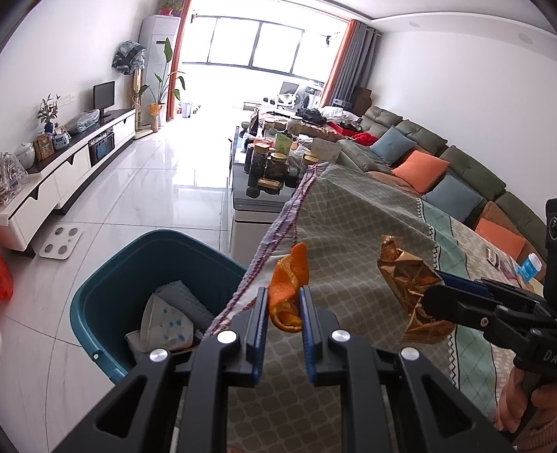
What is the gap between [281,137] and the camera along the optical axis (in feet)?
3.911

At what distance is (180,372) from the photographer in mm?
64

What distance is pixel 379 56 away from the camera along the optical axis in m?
2.698

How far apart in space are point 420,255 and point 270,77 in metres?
4.949

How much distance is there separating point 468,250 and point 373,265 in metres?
0.302

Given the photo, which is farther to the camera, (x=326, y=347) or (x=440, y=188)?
(x=440, y=188)

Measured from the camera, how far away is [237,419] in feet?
0.332

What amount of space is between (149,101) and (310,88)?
10.248ft

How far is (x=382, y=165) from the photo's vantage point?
189.6 centimetres

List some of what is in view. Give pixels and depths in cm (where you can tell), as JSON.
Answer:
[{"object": "white scale", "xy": [62, 242]}, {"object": "orange peel", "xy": [288, 286], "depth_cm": 13.2}, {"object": "teal bin", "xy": [112, 286], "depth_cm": 23.1}, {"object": "white TV cabinet", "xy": [64, 175]}, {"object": "cloth-covered table", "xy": [358, 249], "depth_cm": 26.0}]

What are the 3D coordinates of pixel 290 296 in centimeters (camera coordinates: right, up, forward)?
(0.7, -3.8, 12.0)

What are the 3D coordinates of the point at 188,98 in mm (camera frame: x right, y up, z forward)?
(-1814, 2579, 3767)

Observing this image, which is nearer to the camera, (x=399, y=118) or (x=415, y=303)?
(x=415, y=303)

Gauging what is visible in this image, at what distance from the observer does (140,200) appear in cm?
140.8

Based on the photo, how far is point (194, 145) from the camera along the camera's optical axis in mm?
2383

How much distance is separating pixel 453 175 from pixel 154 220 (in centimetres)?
227.6

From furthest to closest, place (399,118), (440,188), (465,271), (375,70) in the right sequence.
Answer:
(375,70) → (399,118) → (440,188) → (465,271)

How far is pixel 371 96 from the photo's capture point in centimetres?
300.1
